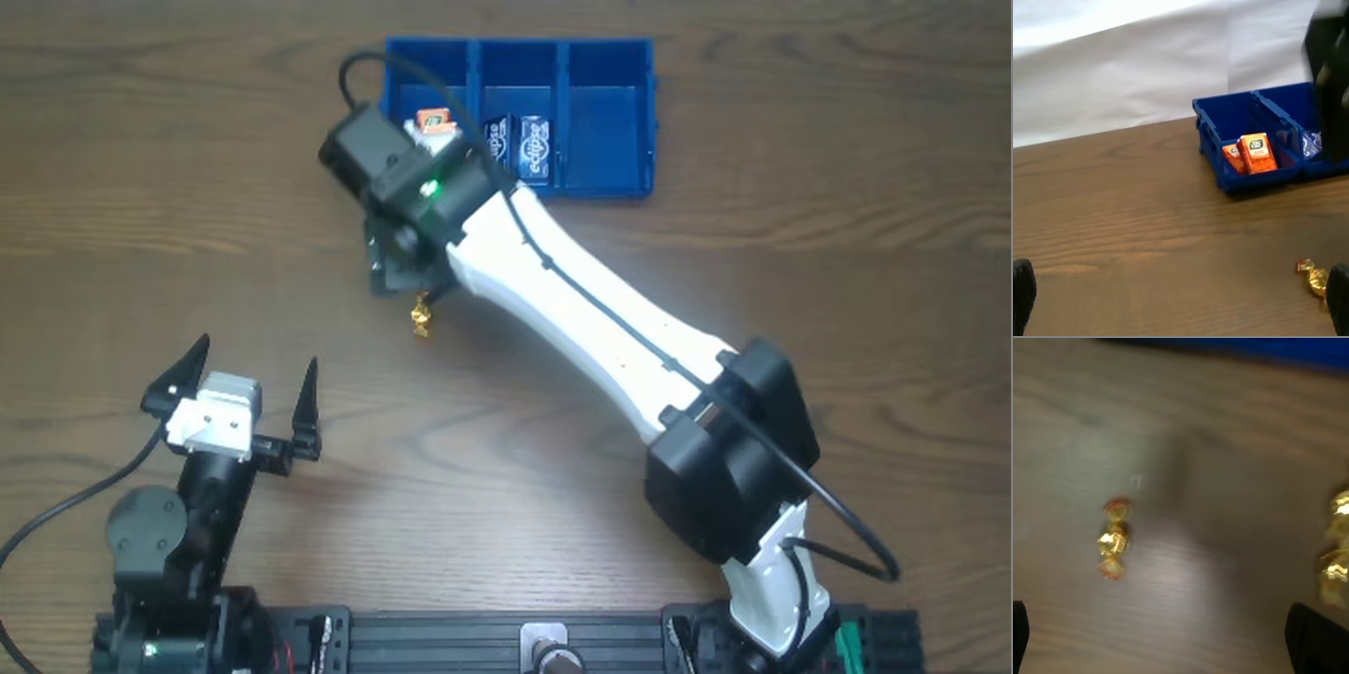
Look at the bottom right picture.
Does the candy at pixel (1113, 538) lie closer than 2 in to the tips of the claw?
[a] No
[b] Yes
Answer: [a] No
